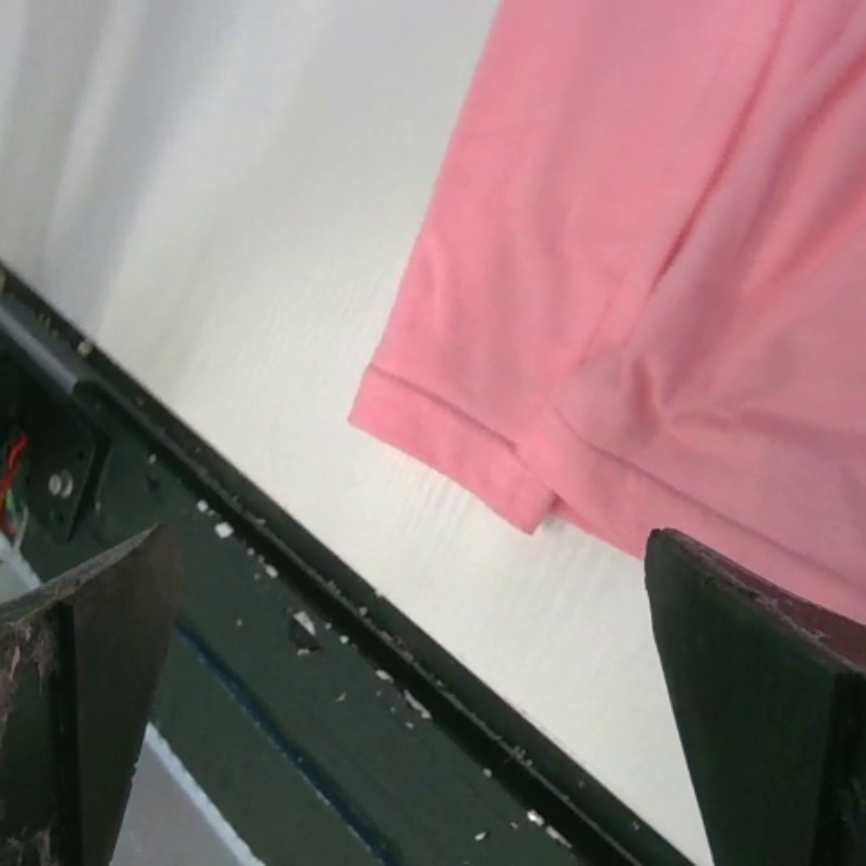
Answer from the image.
| sideways offset of the cloth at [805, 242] from fingertips (inches; count right as positive) | +4.3 |
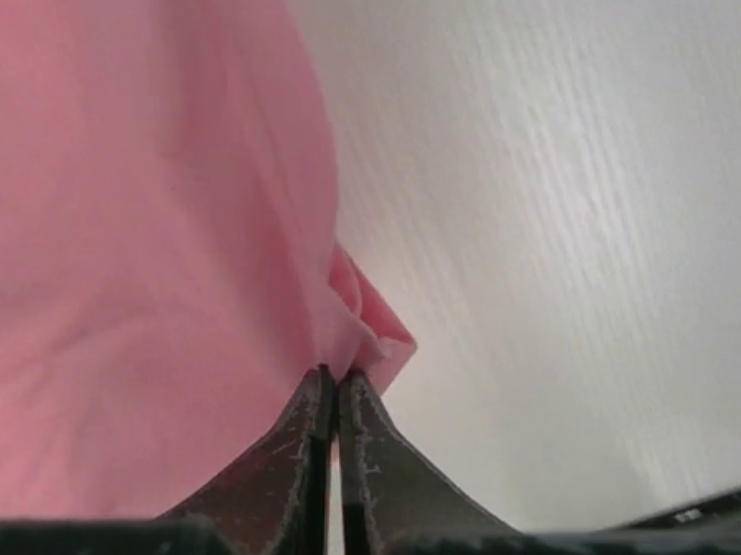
| sideways offset of the cloth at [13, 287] from fingertips (inches; count right as positive) | -5.3 |
